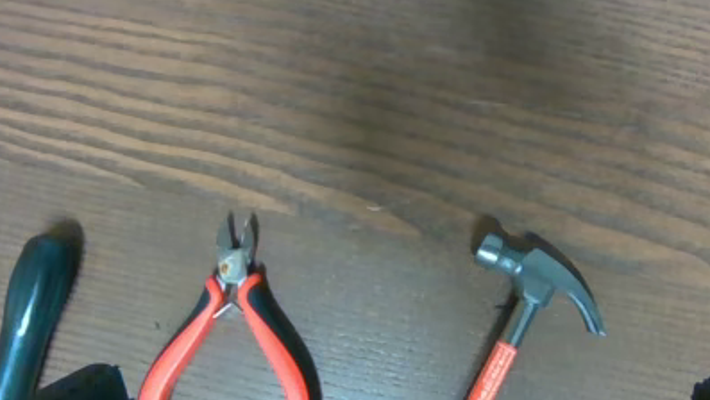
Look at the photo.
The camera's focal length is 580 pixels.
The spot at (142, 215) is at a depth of 284 mm.
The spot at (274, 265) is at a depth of 275 mm.
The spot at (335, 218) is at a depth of 276 mm.
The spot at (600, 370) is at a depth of 254 mm.
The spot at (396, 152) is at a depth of 278 mm.
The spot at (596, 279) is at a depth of 260 mm.
